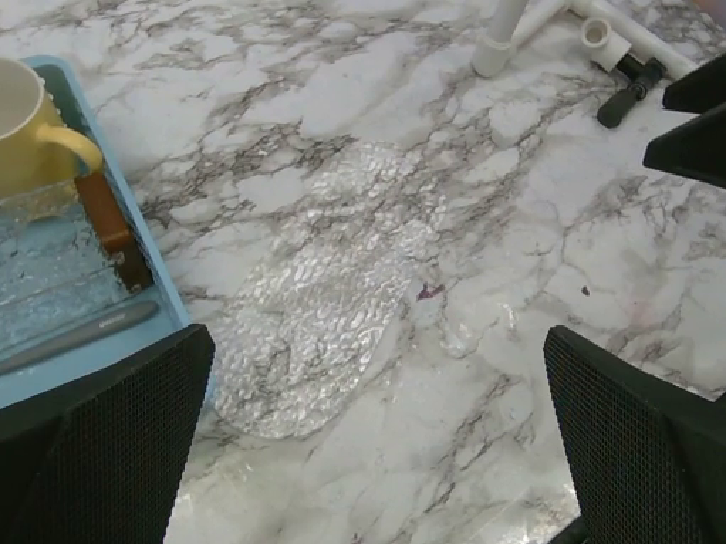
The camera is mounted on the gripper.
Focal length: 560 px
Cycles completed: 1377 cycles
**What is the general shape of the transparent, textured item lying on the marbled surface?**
An elongated oval.

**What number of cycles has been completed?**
1377 cycles.

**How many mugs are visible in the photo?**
One.

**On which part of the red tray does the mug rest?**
The tray is blue, not red.

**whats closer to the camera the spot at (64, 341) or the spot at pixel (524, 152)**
The spot at (64, 341).

